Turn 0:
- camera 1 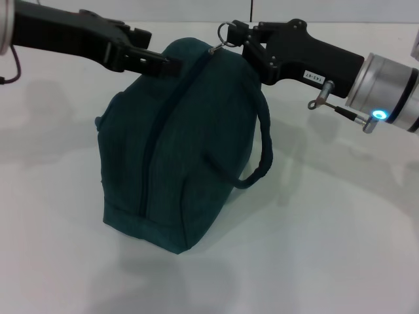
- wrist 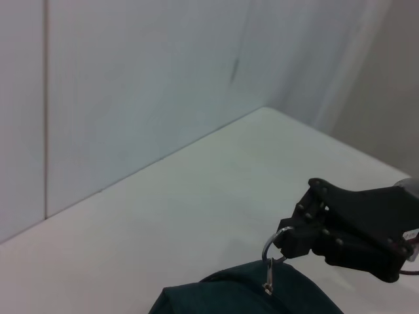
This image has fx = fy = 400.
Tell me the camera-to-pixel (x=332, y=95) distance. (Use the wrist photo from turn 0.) 1482mm
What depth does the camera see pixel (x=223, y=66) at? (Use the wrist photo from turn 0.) 671mm
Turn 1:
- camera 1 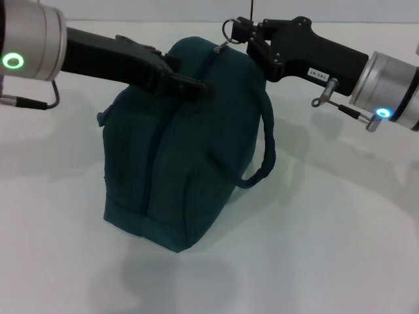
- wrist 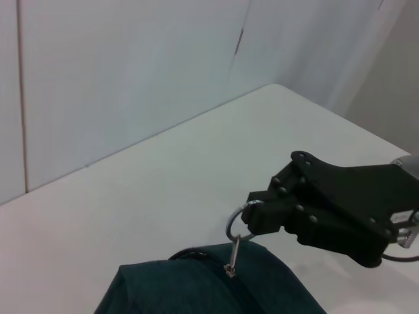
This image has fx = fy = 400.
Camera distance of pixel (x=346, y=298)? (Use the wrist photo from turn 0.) 507mm
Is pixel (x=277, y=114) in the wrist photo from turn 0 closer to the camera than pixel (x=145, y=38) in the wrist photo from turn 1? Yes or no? no
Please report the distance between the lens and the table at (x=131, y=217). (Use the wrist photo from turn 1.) 489mm
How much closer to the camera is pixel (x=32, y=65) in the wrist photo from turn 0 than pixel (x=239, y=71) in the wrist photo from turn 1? 359mm
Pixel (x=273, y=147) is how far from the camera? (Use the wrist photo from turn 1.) 686mm
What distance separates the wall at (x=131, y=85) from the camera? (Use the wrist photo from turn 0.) 498mm
